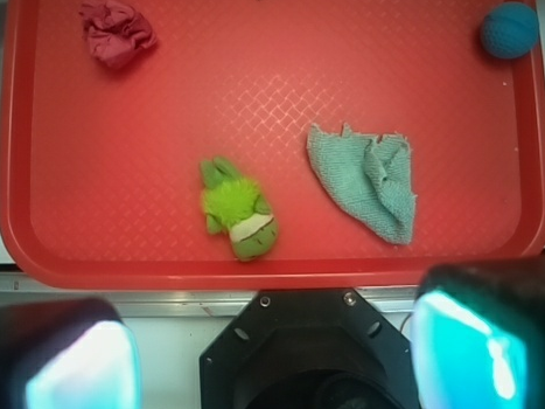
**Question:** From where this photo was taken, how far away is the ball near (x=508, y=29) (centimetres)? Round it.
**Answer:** I'd estimate 26 cm.

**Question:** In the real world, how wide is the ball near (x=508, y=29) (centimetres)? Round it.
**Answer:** About 4 cm.

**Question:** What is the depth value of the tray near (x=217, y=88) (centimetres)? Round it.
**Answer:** Roughly 29 cm from the viewpoint.

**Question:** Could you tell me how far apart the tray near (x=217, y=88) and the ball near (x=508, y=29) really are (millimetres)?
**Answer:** 215 mm

